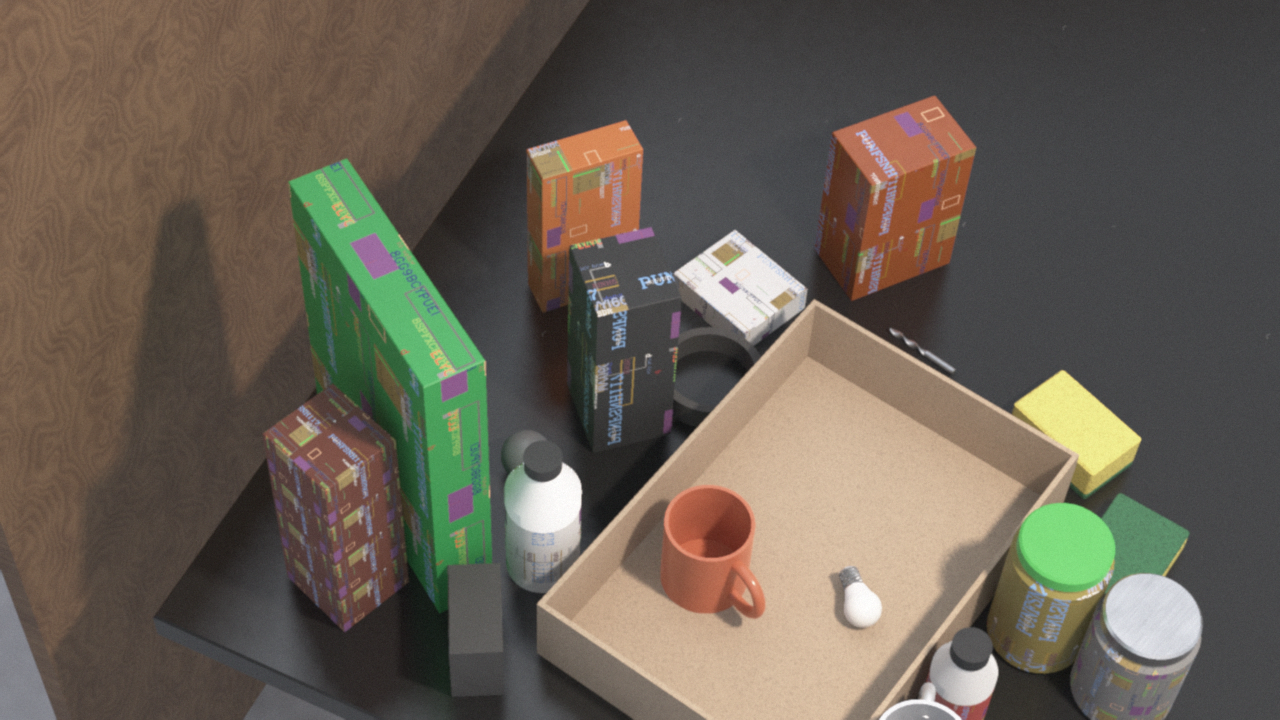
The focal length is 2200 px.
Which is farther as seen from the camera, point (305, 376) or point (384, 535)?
point (305, 376)

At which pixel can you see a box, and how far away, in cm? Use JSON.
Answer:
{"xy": [475, 629], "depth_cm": 167.1}

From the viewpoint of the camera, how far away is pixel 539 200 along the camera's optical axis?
1.835m

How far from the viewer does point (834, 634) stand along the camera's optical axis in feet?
5.759

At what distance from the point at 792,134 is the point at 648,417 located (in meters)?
0.385

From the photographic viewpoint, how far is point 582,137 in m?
1.833

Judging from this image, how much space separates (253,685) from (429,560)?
0.741m

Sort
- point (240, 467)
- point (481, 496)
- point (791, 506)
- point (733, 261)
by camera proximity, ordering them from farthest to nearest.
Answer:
point (240, 467)
point (733, 261)
point (791, 506)
point (481, 496)

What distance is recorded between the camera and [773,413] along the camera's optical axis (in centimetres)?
188.5

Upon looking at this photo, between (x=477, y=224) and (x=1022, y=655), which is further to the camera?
(x=477, y=224)

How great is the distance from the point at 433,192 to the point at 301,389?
277 mm

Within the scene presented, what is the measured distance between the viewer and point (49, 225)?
1.617 metres

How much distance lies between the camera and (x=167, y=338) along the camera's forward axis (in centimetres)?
187.0

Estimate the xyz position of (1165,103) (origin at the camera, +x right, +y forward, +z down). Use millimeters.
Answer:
(509, 2128, -248)

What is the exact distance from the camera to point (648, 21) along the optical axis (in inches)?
85.48

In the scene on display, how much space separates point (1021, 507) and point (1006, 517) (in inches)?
0.67

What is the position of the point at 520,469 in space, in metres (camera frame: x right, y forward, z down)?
(-0.092, 1.692, 0.084)

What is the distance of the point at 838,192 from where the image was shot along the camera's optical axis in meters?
1.909
